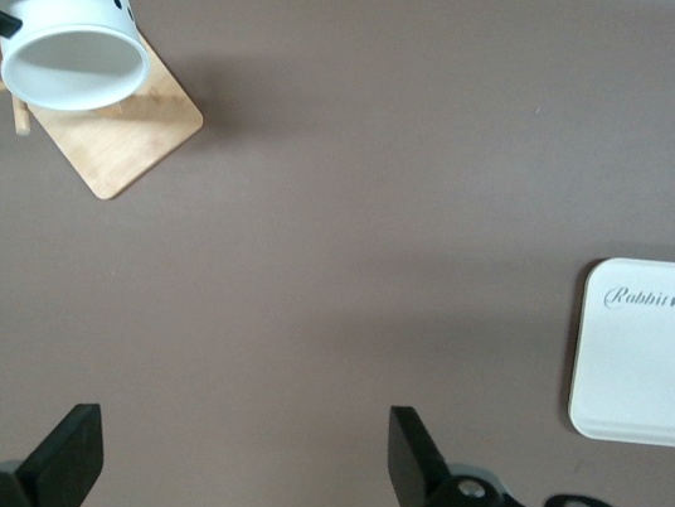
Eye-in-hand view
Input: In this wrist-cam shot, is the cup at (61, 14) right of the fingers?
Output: No.
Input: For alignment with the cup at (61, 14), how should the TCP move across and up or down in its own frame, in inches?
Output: 4.7 in left, then 7.5 in up.
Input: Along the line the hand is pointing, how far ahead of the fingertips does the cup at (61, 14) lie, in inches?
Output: Approximately 5.7 in.
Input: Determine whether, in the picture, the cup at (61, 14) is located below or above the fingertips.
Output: Above.
